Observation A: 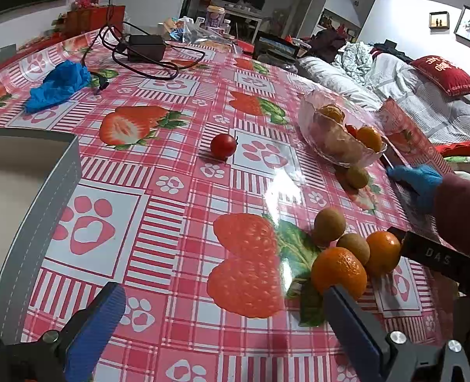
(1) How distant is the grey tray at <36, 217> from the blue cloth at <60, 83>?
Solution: 234 millimeters
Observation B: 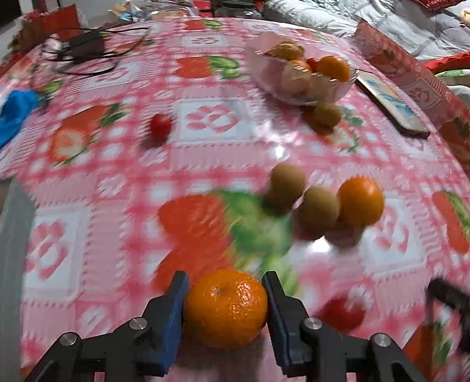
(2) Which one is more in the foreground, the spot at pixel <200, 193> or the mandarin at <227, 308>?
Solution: the mandarin at <227, 308>
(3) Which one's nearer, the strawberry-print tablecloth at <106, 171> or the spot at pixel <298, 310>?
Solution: the spot at pixel <298, 310>
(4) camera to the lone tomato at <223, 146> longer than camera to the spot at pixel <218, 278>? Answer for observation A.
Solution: yes
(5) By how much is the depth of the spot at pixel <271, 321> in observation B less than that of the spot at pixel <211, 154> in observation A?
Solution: 121 millimeters
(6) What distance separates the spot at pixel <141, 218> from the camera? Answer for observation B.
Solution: 141 millimeters
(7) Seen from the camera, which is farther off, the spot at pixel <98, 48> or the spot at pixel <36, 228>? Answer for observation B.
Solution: the spot at pixel <98, 48>
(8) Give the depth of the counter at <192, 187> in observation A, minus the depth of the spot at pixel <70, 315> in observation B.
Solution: 73 millimeters
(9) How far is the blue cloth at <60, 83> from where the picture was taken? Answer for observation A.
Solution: 219 millimeters
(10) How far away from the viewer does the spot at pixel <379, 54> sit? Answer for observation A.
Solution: 1923 millimeters
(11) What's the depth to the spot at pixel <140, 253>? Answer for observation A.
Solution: 123 millimeters
